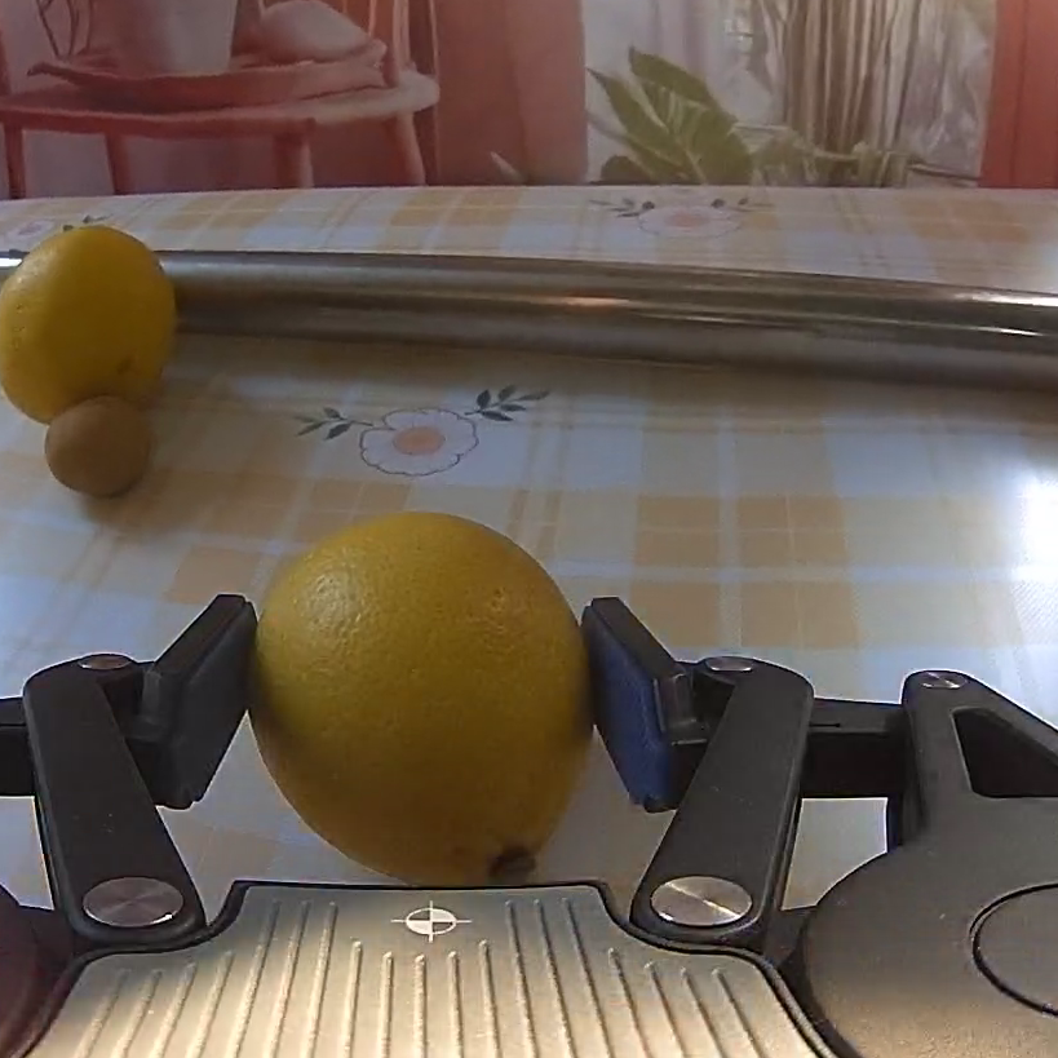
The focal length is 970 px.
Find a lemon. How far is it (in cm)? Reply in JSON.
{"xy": [416, 687], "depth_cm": 11.2}
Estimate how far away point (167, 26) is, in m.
0.72
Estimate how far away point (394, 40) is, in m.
0.68
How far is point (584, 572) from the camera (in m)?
0.21
